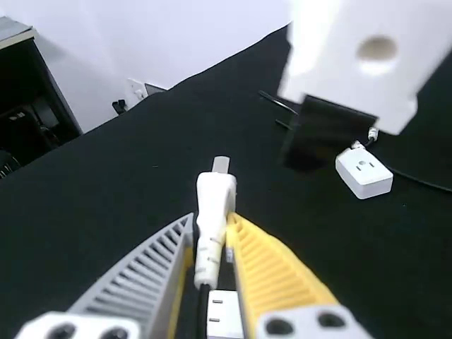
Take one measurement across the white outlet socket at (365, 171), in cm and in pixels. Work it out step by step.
Real size ≈ 3.5 cm
Edge pixels: (348, 187), (378, 161)
Size in pixels = √((378 − 348)² + (187 − 161)²) = 40 px
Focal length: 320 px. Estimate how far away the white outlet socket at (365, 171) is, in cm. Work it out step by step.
Depth = focal length × real size / size in pixels = 320 × 3.5 / 40 = 28.0 cm
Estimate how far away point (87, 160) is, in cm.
42.5
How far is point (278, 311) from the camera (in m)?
0.080
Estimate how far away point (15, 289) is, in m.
0.281
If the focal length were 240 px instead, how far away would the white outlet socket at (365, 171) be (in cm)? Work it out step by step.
Depth = focal length × real size / size in pixels = 240 × 3.5 / 40 = 21.0 cm
